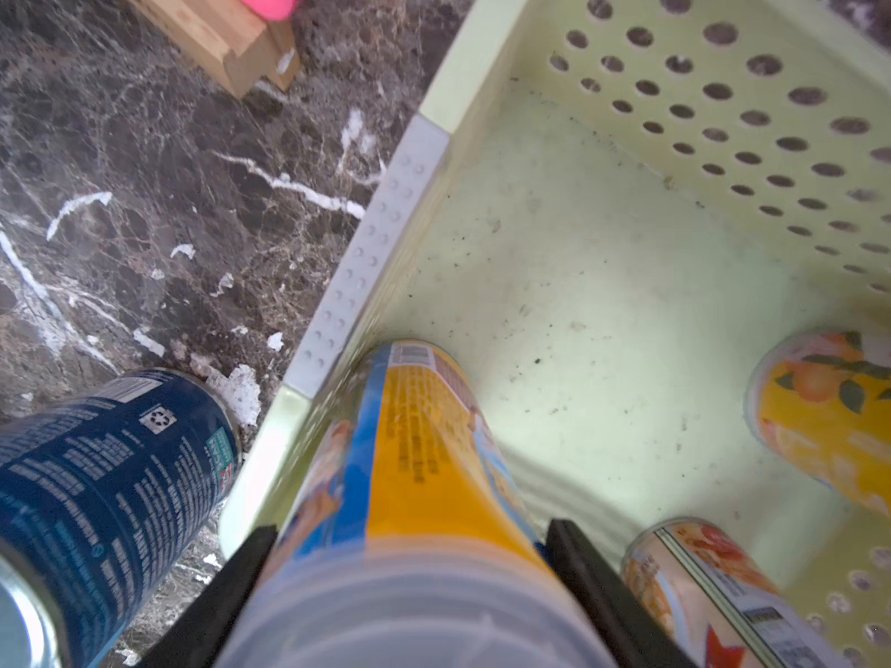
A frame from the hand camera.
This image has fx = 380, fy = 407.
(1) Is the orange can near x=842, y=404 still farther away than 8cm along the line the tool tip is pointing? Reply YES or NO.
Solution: NO
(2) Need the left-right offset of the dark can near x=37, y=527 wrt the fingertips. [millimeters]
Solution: Should be 102mm left.
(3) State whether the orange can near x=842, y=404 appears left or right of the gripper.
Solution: Confirmed: right.
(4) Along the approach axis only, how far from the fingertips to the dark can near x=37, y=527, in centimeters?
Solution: Something like 0.7cm.
